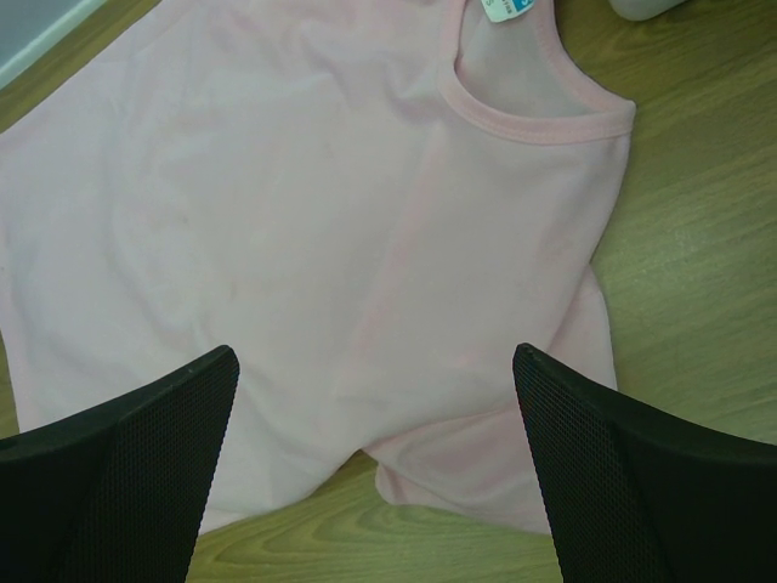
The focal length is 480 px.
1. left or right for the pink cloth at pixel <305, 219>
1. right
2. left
2. left
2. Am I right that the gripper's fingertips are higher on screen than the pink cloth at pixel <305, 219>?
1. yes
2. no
2. no
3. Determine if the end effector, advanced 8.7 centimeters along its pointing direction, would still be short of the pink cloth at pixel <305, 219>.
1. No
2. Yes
2. Yes
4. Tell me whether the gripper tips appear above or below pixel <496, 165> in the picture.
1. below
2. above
1. below
